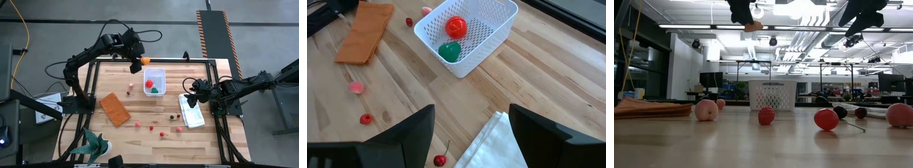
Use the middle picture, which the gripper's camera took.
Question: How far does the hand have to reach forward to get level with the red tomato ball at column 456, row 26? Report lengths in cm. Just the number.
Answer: 29.5

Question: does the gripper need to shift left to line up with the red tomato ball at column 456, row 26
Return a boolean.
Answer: True

